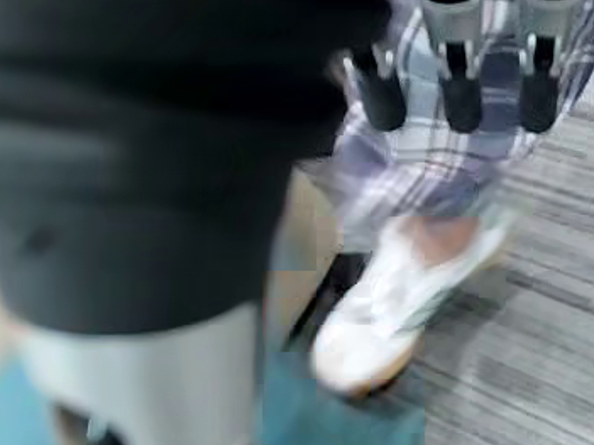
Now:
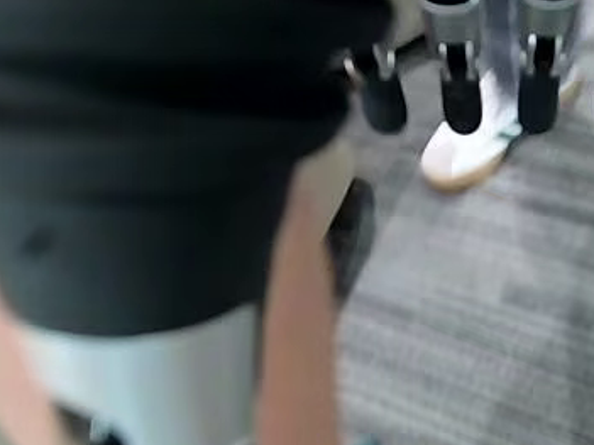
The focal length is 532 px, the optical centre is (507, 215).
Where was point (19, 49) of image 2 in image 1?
on the gripper
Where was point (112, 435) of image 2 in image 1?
on the gripper
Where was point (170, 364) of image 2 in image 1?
on the gripper
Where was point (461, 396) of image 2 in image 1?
out of view
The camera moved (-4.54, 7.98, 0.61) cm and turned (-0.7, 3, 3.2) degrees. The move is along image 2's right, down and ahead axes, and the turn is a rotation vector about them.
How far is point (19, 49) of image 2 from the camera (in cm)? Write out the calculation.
In image 1: it moves with the camera, so can't triangulate
Estimated depth ≈ 4.5 cm
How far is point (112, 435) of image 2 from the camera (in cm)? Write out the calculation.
In image 1: it moves with the camera, so can't triangulate
Estimated depth ≈ 6.1 cm
